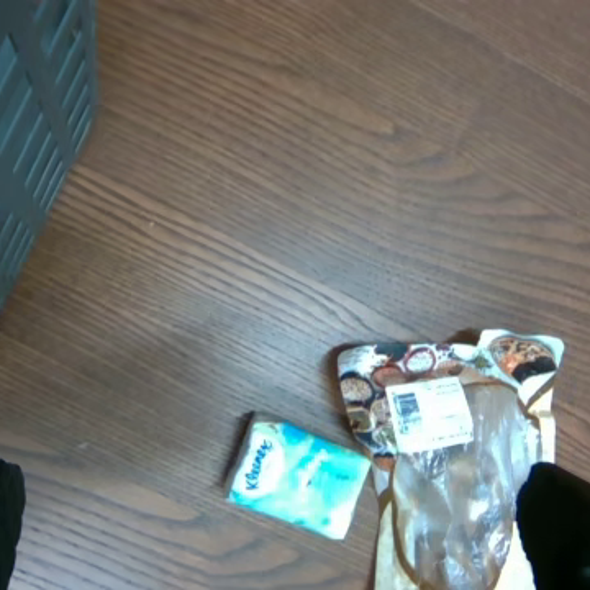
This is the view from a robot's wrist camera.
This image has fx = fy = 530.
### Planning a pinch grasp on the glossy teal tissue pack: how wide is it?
~5.1 centimetres

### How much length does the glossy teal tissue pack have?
~7.7 centimetres

